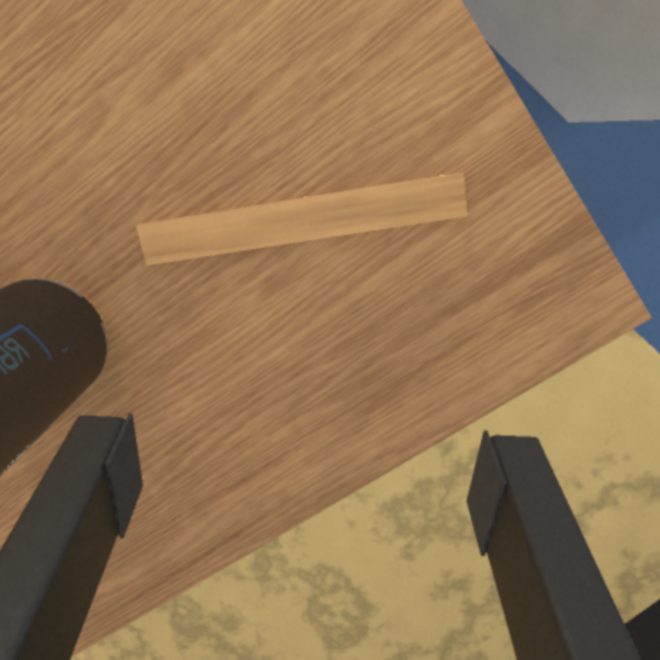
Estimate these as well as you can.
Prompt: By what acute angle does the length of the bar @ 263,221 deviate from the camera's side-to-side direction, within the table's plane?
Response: 9 degrees

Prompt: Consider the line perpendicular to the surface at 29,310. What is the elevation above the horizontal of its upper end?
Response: 0 degrees

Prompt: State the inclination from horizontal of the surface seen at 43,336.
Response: 90 degrees

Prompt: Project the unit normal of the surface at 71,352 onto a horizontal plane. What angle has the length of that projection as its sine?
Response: 90 degrees

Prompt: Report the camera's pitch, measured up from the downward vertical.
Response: 19 degrees

